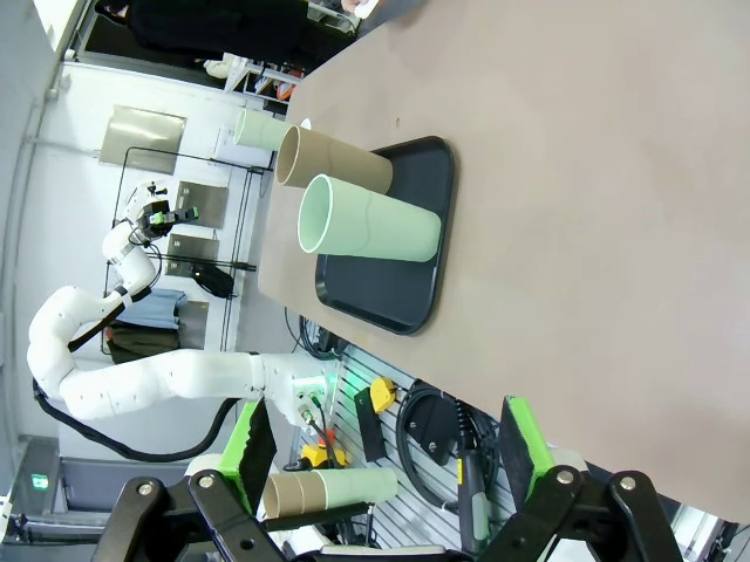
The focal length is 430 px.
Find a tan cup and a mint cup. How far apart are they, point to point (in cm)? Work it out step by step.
Tan cup: pixel (308, 152), depth ≈ 53.1 cm
Mint cup: pixel (347, 219), depth ≈ 43.0 cm
Gap across the image ≈ 12.4 cm
Depth gap = 53.1 − 43.0 = 10.1 cm
Distance = √(gap across the image² + depth gap²) = √(12.4² + 10.1²) = 16.0 cm
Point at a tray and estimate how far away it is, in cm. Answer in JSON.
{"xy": [389, 293], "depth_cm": 60.0}
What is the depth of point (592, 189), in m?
0.34
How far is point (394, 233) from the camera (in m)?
0.47
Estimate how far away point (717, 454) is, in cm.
22.4
